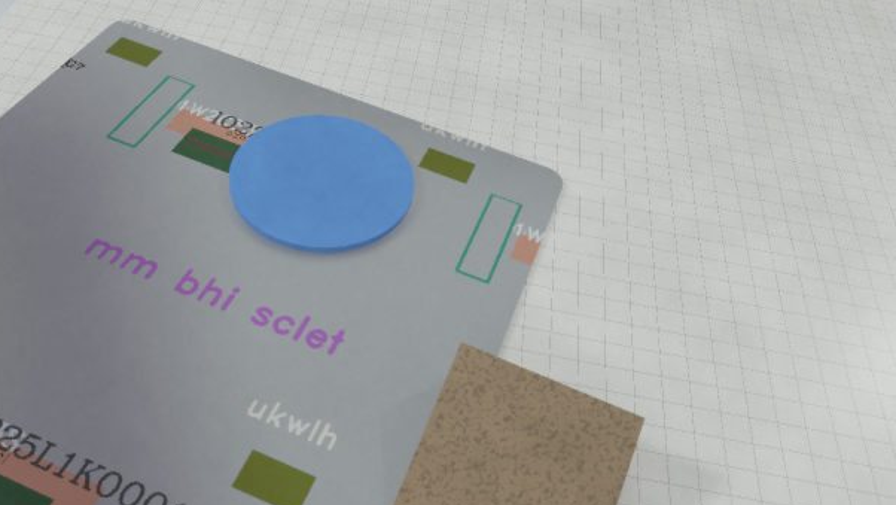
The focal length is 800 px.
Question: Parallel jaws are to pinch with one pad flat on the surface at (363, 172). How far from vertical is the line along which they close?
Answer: 0 degrees

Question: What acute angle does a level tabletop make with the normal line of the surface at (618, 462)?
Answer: 69 degrees

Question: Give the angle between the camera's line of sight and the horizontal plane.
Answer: 50 degrees

